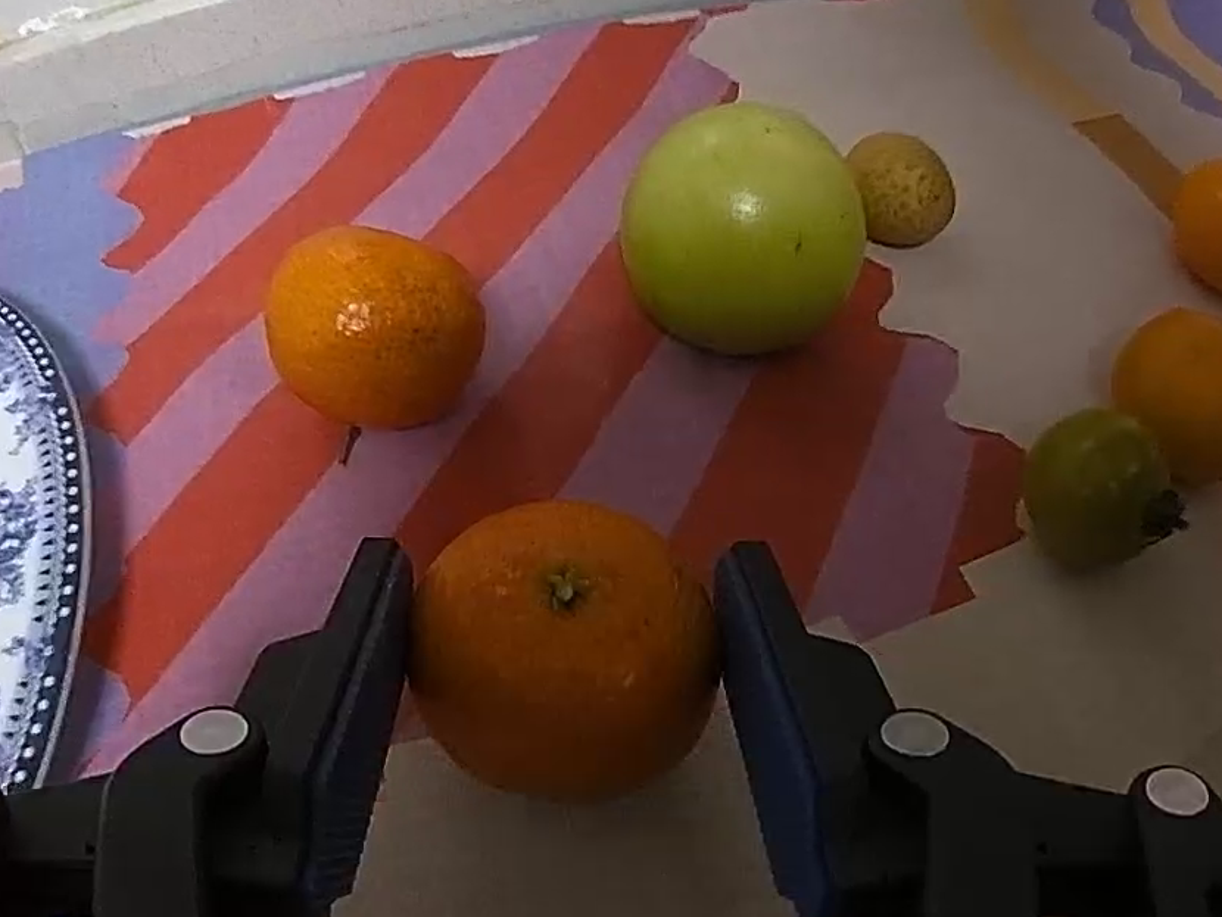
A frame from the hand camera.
Would rotating the camera to the right push the small tan fruit seen at x=904, y=181 further from the centre of view? Answer in JSON. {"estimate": "no"}
Cutting a taut straight cable from the camera to each object, which object, the orange seen at x=560, y=633 or the small tan fruit seen at x=904, y=181, gets the shorter cable? Answer in JSON. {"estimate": "the orange"}
If the small tan fruit seen at x=904, y=181 were knocked directly away from the orange seen at x=560, y=633, would it slide toward the left or right edge of the picture? Answer in JSON. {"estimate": "right"}
